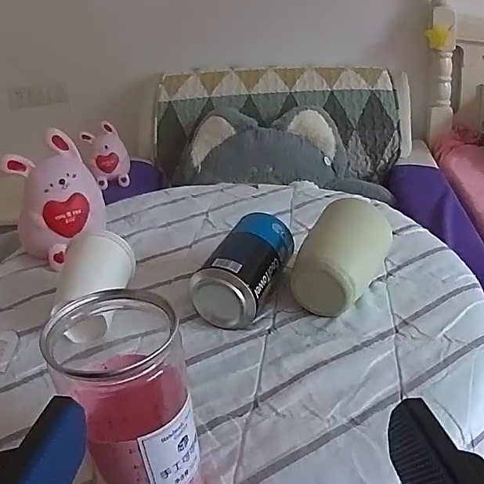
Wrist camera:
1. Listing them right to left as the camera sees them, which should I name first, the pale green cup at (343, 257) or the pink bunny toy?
the pale green cup
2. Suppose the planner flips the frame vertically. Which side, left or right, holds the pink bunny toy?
left
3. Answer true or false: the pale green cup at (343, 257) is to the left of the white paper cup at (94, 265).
false
